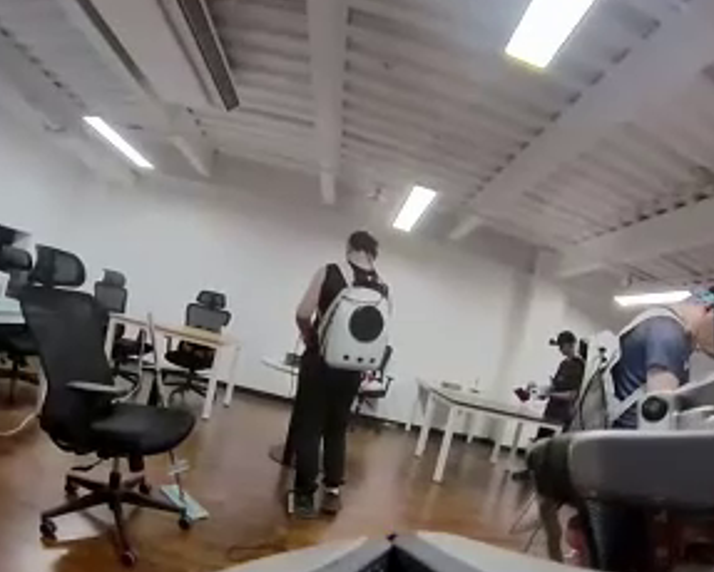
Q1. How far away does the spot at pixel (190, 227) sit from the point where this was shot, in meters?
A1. About 4.582 m

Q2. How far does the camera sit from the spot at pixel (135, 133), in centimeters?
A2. About 399.6 cm

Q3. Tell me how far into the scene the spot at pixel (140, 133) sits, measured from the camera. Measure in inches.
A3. About 158.8 in

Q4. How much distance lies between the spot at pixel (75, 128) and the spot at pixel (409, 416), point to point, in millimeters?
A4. About 5333 mm

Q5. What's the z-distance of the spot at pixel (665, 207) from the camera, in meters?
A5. About 3.027 m

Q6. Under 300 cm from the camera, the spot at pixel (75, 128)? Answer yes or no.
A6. No

